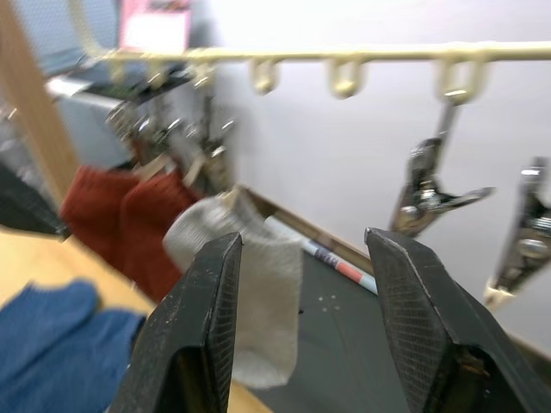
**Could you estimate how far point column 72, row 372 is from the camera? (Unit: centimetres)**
30.0 cm

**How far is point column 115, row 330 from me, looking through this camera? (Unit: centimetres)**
33.0 cm

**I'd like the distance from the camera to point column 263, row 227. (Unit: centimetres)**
19.9 cm

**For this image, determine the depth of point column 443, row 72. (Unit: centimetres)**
15.3 cm

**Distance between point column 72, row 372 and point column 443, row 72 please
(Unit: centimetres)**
36.6 cm

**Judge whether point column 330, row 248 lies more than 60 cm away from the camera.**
yes

